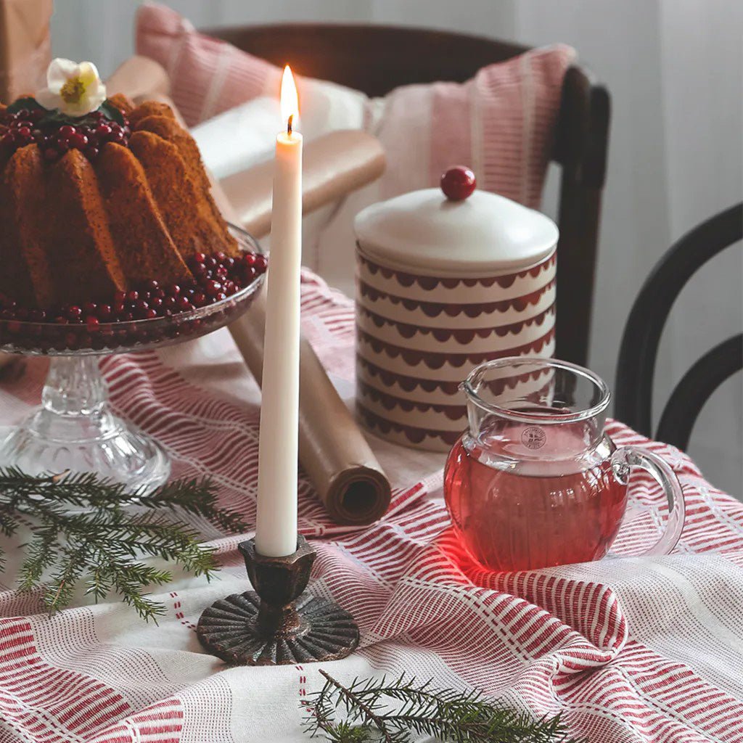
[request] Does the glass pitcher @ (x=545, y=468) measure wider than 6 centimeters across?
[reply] yes
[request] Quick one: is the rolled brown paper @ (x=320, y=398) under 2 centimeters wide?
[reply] no
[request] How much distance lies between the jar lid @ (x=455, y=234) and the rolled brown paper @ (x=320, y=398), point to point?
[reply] They're about 13.7 centimeters apart.
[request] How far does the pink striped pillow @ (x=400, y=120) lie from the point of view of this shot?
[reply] Close to 169.2 centimeters.
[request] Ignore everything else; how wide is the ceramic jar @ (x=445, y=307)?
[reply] That'd be about 14.0 centimeters.
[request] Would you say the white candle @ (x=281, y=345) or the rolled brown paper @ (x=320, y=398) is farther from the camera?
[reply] The rolled brown paper is more distant.
